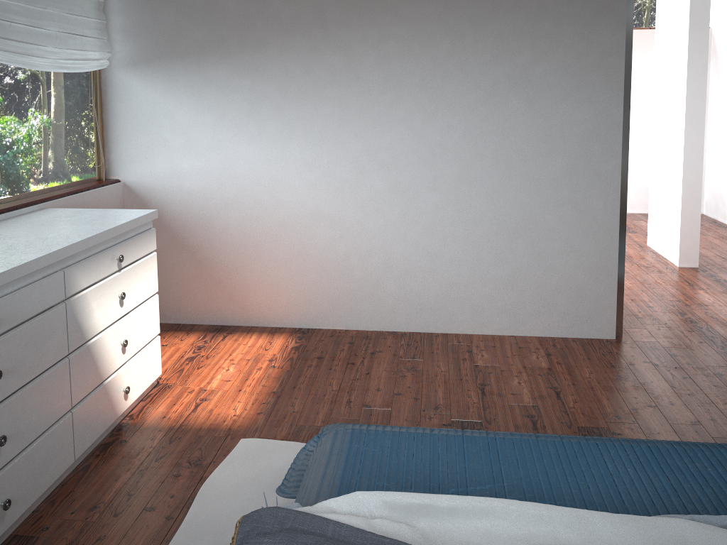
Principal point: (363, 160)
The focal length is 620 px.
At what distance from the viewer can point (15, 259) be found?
82.5 inches

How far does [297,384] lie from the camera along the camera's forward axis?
308 cm

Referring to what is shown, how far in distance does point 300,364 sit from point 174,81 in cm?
183

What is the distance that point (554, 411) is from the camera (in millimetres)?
2797

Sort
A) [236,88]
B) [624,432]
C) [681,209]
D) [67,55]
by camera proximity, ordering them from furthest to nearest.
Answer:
[681,209] → [236,88] → [67,55] → [624,432]

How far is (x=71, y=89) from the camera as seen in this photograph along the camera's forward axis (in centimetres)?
353

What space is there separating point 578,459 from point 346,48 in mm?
2456

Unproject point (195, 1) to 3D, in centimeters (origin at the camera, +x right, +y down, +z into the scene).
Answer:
(-100, -95, 371)

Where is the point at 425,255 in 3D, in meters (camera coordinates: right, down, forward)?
(0.37, 0.57, 3.70)

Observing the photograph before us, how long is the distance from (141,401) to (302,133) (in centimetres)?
167

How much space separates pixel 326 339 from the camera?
365 cm

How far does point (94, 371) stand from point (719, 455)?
224 centimetres

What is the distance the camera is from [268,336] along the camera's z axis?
3.71 meters

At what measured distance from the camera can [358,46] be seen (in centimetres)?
362

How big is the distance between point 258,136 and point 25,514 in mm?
2184

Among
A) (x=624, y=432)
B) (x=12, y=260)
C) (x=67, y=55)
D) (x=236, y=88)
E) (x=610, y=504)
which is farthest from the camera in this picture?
(x=236, y=88)

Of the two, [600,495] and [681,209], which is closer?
[600,495]

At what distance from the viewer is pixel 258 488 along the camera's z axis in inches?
87.9

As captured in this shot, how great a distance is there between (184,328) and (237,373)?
2.56 feet

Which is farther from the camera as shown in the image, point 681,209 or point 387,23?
point 681,209

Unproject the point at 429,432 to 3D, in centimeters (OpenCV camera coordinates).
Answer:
(22, 91, 207)

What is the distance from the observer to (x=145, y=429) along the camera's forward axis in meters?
2.67
